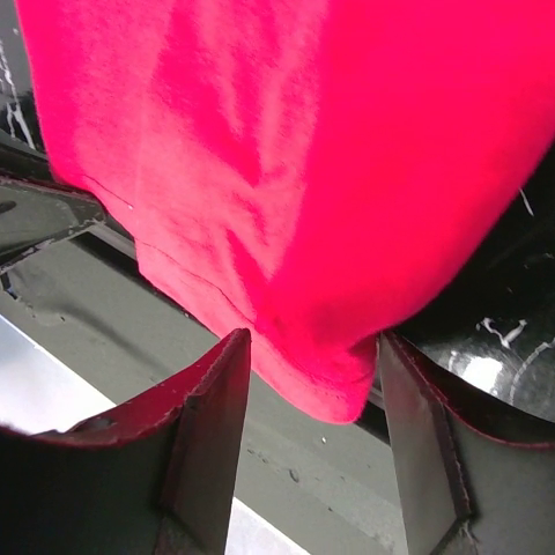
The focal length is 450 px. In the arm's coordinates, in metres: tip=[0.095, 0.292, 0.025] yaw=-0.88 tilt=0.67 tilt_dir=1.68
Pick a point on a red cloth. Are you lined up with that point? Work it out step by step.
Red cloth: at (305, 161)
Spot straight below the gripper: (313, 341)
Error right in the image ≈ -0.003 m
Error up in the image ≈ 0.059 m
Image right, in the arm's axes = (cos(yaw), sin(yaw)) = (cos(-0.88), sin(-0.88)) = (0.637, -0.771)
Image up, in the arm's axes = (-sin(yaw), cos(yaw)) = (0.771, 0.637)
Move = error right × image right + error up × image up = -0.003 × (0.637, -0.771) + 0.059 × (0.771, 0.637) = (0.044, 0.040) m
Target = tip + move = (0.095, 0.292) + (0.044, 0.040) = (0.139, 0.332) m
Length of the move = √(0.044² + 0.040²) = 0.059 m
Lined up (within 0.02 m)? 0.059 ≥ 0.02, so no
